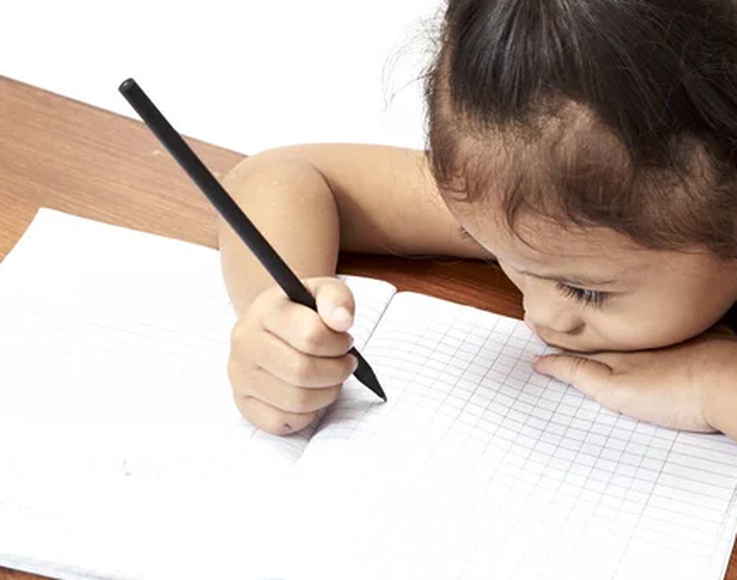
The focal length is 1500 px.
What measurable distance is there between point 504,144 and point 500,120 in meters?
0.01

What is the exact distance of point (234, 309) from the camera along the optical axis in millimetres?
909

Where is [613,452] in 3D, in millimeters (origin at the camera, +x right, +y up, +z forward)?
(134, -89, 814)

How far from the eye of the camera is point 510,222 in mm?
762

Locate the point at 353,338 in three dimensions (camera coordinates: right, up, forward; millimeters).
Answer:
(-8, -28, 874)

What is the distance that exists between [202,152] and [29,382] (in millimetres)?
305

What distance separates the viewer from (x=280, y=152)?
3.30 feet

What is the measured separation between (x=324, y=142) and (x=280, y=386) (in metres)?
0.34

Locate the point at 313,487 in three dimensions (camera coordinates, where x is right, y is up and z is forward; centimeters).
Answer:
(-3, -10, 76)

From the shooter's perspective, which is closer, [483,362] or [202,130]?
[483,362]

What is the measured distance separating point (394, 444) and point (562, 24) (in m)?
0.24

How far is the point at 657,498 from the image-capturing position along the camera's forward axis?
78 cm

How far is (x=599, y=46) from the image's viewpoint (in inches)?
27.6

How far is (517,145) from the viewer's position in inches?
28.8

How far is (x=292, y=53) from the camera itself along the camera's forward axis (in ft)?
4.12

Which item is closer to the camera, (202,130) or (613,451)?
(613,451)

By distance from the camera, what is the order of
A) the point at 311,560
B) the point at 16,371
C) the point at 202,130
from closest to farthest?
the point at 311,560
the point at 16,371
the point at 202,130

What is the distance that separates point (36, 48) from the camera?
123 cm

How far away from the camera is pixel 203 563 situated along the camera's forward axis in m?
0.73

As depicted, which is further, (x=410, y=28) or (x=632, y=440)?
(x=410, y=28)

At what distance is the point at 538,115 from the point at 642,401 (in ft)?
0.66

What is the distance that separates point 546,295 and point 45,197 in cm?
37

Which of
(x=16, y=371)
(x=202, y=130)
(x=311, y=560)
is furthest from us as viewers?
(x=202, y=130)
